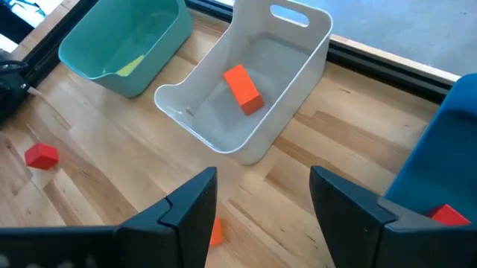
What distance is the orange cube seen at 247,96 from the robot's fingertips? 21.3 cm, roughly.
Could you work out how far sideways the hand must move to line up with the red block seen at 42,153? Looks like 33.4 cm to the left.
How far ahead of the fingertips, along the gripper's axis, is the red block seen at 42,153? About 25.1 cm, forward only.
